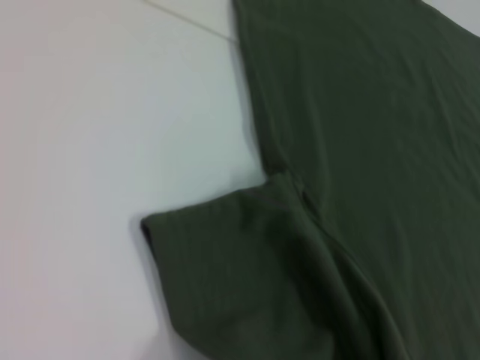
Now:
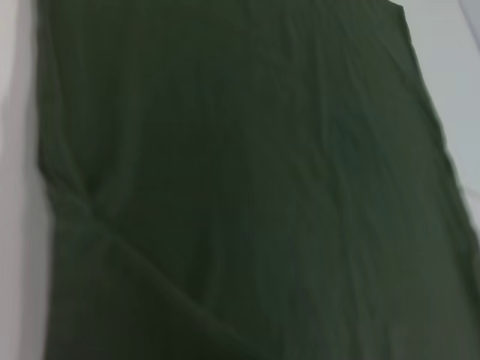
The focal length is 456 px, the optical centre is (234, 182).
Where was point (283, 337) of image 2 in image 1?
[470, 308]
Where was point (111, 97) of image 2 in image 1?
[302, 118]
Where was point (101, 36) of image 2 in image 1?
[285, 75]
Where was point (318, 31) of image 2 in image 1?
[431, 62]
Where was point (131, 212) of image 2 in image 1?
[336, 200]
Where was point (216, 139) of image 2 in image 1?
[378, 148]
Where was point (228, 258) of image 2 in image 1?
[411, 240]
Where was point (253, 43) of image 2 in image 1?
[385, 73]
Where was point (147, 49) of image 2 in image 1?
[315, 83]
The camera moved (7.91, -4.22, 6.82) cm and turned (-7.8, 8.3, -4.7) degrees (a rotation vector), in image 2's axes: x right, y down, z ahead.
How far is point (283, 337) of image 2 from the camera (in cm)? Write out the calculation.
Same point in image 1: (470, 308)
Lens distortion: small
Corrected for the turn = (470, 308) rotated by (7.8, -8.3, 4.7) degrees = (379, 252)
Parallax in x = 379 - 283 = 96 px
Pixels from centre = 379 - 234 = 145 px
Depth = (focal length * move right - pixels from centre * move ahead) / parallax = (456 * 7.91 - 145 * 6.82) / 96 = (3606.96 - 988.9) / 96 = 2618.06 / 96 = 27.3 cm
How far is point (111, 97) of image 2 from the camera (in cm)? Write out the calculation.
Same point in image 1: (302, 118)
Lens distortion: small
Corrected for the turn = (302, 118) rotated by (7.8, -8.3, 4.7) degrees = (244, 57)
Parallax in x = 244 - 111 = 133 px
Pixels from centre = 244 - 234 = 10 px
Depth = (focal length * move right - pixels from centre * move ahead) / parallax = (456 * 7.91 - 10 * 6.82) / 133 = (3606.96 - 68.2) / 133 = 3538.76 / 133 = 26.6 cm
